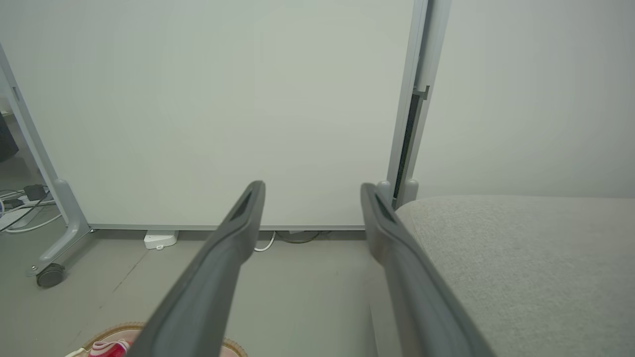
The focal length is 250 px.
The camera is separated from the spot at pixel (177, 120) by 60.8 cm.
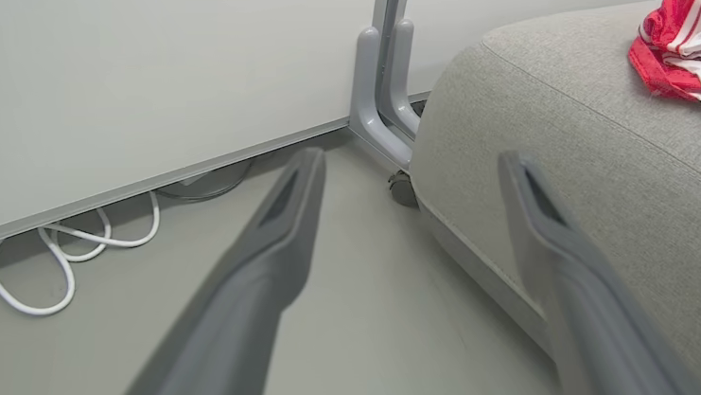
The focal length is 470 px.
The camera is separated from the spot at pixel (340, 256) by 68.8 cm.
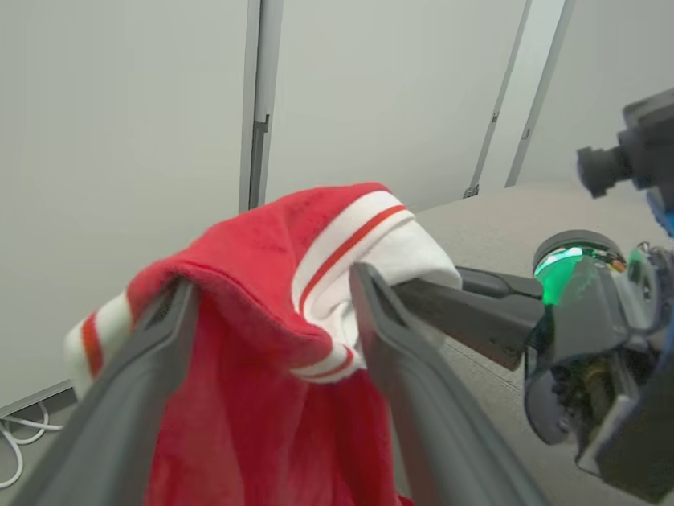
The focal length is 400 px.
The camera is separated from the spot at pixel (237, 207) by 76.2 cm.
